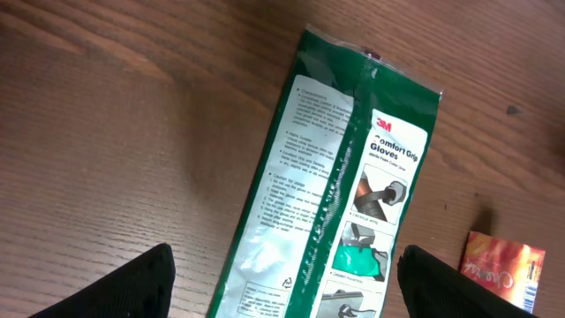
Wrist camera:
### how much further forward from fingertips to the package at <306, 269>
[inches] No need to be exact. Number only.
3

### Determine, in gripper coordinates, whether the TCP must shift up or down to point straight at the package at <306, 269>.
down

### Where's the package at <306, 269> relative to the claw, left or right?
right

